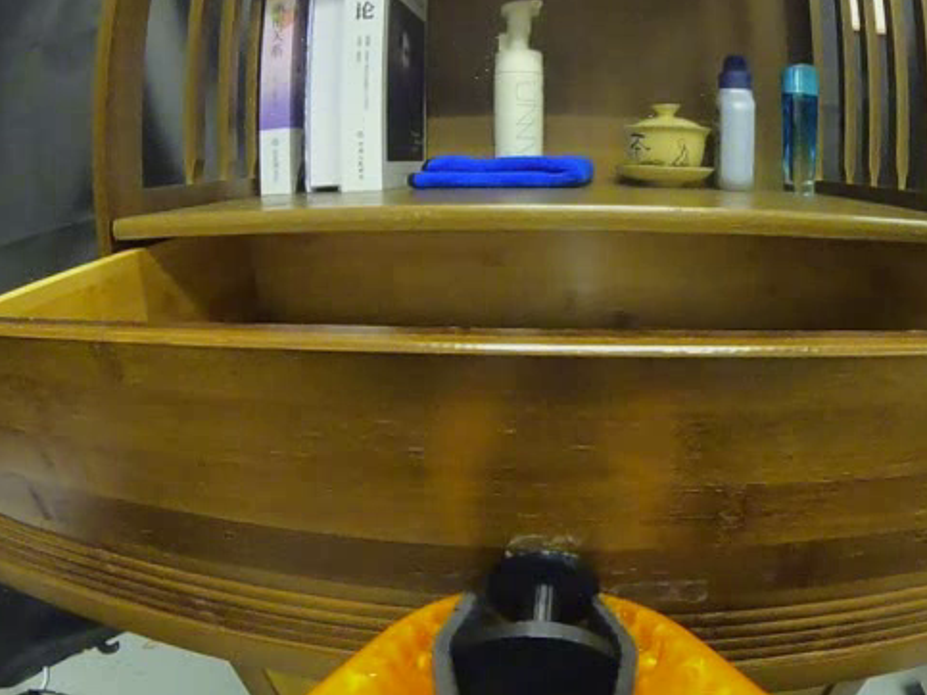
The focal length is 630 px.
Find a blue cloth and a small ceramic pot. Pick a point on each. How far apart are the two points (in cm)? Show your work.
Blue cloth: at (451, 171), depth ≈ 49.2 cm
Small ceramic pot: at (665, 137), depth ≈ 50.9 cm
Offset across the image ≈ 18.4 cm
Depth offset = 50.9 - 49.2 = 1.7 cm
Total distance = √(offset across the image² + depth offset²) = √(18.4² + 1.7²) = 18.5 cm
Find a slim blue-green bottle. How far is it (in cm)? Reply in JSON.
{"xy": [801, 98], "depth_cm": 51.4}
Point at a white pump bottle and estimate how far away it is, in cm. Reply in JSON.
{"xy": [521, 60], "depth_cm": 50.0}
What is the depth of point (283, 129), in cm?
47.4
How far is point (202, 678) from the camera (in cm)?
78.5
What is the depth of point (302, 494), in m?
0.15
